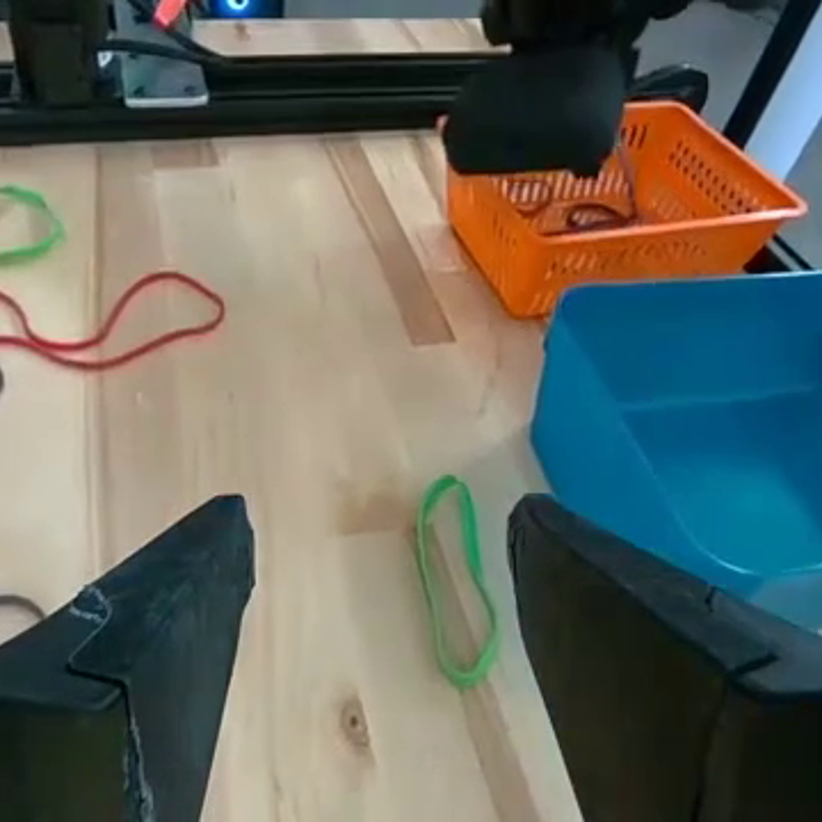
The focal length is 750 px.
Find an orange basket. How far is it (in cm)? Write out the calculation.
Pixel: (697, 170)
Edges: (460, 237), (761, 170)
Span in pixels = sqrt((761 - 460)^2 + (237 - 170)^2) = 308 px
True span ≈ 15.4 cm
Distance = focal length * true span / span in pixels = 750 * 15.4 / 308 = 37.5 cm
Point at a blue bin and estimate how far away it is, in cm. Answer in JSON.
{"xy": [793, 423], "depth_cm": 33.1}
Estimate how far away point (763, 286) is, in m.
0.297
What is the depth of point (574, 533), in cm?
9.0
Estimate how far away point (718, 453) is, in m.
0.316
